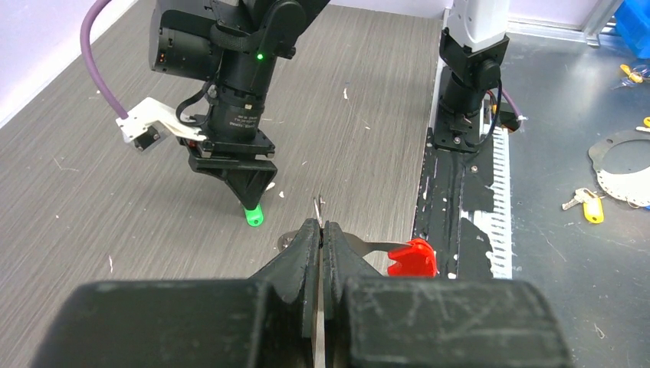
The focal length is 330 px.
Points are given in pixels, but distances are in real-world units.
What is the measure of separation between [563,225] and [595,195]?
0.247 feet

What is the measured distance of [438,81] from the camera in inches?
24.13

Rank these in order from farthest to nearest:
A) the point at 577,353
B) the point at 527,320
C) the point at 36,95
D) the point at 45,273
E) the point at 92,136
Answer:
the point at 36,95
the point at 92,136
the point at 45,273
the point at 577,353
the point at 527,320

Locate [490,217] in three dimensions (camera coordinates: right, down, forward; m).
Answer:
(0.230, 0.043, 0.457)

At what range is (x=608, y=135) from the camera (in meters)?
0.533

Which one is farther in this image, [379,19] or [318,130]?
[379,19]

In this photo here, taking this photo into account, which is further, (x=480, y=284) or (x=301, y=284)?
(x=301, y=284)

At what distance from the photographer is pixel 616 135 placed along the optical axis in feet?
1.741

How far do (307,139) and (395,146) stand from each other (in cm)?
14.2

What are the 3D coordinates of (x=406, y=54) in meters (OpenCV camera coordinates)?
(0.164, -0.264, 0.660)

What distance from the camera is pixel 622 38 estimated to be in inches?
26.22

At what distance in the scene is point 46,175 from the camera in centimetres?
50.9

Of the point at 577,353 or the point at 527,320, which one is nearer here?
the point at 527,320

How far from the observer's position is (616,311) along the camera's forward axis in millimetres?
387

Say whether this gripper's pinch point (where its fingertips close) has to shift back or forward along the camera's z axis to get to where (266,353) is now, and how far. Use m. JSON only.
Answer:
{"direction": "back", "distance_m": 0.110}

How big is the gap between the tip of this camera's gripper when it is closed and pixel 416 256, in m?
0.061

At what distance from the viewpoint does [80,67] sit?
2.133ft

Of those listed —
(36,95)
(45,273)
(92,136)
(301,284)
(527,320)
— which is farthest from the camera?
(36,95)

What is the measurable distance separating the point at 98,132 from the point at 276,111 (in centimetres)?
30.3

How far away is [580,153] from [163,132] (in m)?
0.593

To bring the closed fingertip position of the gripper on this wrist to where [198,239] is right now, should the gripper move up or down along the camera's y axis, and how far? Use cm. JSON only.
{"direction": "down", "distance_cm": 5.5}

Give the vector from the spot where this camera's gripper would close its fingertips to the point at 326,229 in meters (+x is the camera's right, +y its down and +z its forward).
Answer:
(0.003, -0.001, -0.021)

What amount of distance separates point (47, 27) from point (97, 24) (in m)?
0.105

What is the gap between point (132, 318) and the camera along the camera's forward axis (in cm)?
3.2

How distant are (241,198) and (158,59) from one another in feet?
0.611

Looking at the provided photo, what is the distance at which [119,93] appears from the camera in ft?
1.993

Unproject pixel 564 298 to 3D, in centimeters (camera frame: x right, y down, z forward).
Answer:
(29.0, 13.6, 39.6)
